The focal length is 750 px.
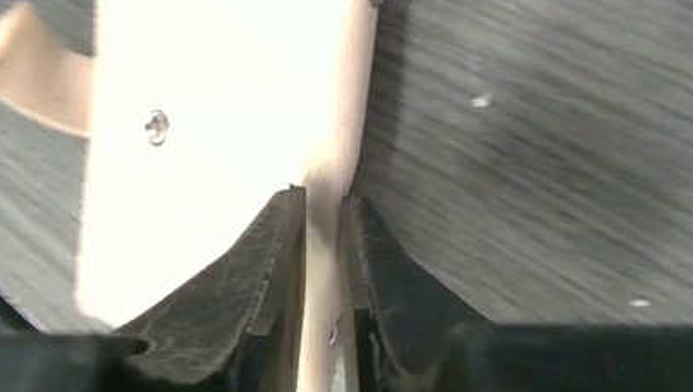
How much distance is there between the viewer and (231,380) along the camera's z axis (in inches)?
2.58

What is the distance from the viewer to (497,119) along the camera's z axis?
15.0cm

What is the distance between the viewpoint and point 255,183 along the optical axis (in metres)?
0.16

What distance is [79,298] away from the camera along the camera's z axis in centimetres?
19.4

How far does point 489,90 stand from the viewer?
0.15 m

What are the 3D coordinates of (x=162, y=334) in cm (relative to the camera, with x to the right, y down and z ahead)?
(-2.0, 1.5, 8.0)

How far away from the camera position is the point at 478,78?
15.0 centimetres

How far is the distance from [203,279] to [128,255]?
8.9cm

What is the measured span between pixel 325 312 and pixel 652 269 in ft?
0.21

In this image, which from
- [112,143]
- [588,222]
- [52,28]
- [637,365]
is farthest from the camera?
[52,28]

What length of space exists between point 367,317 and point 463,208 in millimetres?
73

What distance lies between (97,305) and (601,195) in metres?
0.12

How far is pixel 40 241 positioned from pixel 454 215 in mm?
134

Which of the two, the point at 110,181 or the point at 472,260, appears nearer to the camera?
the point at 472,260

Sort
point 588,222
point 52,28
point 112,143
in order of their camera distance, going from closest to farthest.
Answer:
point 588,222 < point 112,143 < point 52,28

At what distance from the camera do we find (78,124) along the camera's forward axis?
187 mm

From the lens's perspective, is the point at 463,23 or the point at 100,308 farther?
the point at 100,308

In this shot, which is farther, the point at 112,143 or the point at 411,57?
the point at 112,143

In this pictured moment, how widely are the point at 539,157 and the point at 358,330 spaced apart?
71mm

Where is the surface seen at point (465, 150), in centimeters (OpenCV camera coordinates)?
(2.5, -1.0, 15.5)

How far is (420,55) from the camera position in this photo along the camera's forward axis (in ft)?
0.51

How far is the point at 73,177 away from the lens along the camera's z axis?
8.39 inches

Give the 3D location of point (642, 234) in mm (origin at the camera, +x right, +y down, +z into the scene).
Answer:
(55, 7, 141)
